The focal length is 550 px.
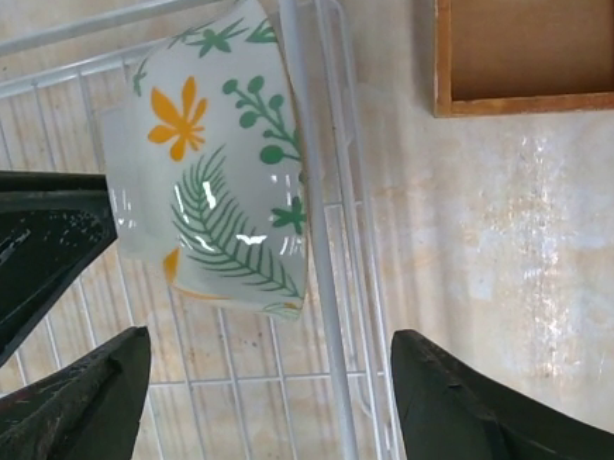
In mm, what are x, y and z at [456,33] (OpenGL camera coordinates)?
(72, 94, -272)

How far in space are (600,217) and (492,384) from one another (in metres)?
0.21

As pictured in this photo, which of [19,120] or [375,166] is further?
[19,120]

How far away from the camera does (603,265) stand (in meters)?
0.28

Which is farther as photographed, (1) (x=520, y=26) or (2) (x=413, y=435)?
(1) (x=520, y=26)

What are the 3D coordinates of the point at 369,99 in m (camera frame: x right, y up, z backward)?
(0.032, 0.067, -0.290)

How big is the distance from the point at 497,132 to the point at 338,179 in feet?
0.27

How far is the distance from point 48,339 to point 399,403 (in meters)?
0.30

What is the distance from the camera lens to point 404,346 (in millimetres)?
131

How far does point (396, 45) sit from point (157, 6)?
0.13 metres

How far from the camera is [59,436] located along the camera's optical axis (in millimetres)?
85

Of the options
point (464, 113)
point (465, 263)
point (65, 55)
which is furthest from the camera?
point (65, 55)

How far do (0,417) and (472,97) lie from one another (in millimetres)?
250

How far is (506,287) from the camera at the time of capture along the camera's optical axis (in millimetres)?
293

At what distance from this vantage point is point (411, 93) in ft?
0.94

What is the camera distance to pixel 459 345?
0.995 ft

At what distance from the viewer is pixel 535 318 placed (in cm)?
29.3

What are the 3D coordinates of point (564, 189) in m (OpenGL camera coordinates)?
(0.127, 0.020, -0.279)

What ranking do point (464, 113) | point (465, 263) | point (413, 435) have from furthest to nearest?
point (465, 263) → point (464, 113) → point (413, 435)

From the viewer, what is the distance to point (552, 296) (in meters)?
0.29

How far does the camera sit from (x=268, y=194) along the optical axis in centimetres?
16.5

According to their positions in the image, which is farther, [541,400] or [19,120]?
[19,120]

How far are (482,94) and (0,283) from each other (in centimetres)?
22.5
